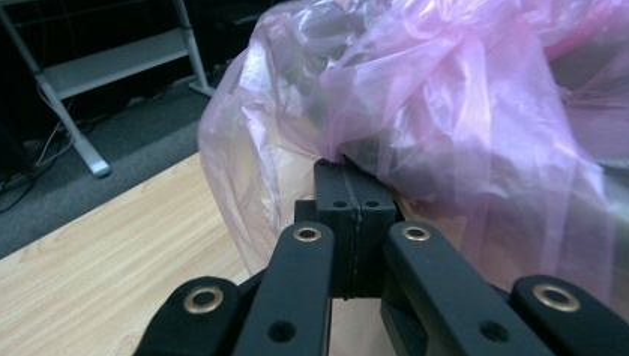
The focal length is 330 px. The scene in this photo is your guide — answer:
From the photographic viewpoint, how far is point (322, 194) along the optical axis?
97 mm

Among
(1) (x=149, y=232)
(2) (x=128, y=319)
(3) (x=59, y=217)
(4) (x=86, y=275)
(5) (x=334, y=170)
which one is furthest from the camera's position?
(3) (x=59, y=217)

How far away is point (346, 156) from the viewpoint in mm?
130

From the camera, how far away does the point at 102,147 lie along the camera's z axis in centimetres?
161.6

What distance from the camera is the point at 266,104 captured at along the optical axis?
0.15 meters

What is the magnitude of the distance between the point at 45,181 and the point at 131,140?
0.40 m

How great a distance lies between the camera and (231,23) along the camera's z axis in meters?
1.72

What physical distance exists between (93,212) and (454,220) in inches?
14.76

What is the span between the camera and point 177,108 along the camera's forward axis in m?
1.89

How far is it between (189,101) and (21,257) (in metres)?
1.81

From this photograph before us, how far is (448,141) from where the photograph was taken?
0.307 ft

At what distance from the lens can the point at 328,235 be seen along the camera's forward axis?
79 millimetres

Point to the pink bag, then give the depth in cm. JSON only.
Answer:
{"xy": [461, 117], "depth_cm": 9.6}

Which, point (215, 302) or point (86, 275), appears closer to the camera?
point (215, 302)

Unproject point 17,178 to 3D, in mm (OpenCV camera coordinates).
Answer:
(-1298, 0, 1414)

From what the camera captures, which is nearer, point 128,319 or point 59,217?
point 128,319

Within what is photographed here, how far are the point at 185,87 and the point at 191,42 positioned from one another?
0.34 m

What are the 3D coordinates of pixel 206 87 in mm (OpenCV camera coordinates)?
(-658, -548, 1982)
